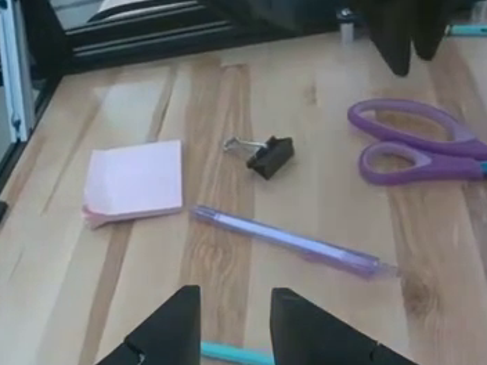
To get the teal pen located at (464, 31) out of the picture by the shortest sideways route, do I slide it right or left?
right
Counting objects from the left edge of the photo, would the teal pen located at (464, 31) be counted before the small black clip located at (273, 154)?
no
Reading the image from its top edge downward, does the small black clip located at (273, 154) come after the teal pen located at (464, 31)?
yes
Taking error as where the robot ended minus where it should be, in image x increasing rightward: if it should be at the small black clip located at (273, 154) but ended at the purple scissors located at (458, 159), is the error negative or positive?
positive
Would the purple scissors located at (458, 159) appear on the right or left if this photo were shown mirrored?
left
